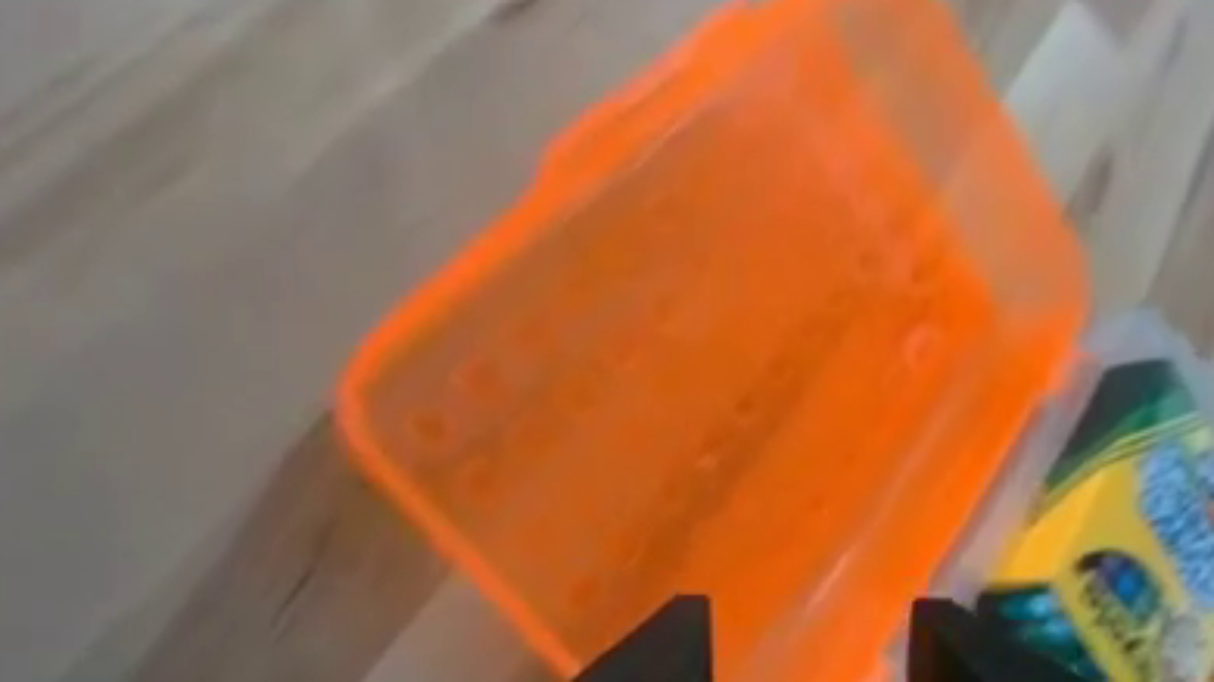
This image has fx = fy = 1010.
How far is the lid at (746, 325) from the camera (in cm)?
28.7
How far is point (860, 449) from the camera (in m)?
0.294
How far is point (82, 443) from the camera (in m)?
0.196
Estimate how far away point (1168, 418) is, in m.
0.300
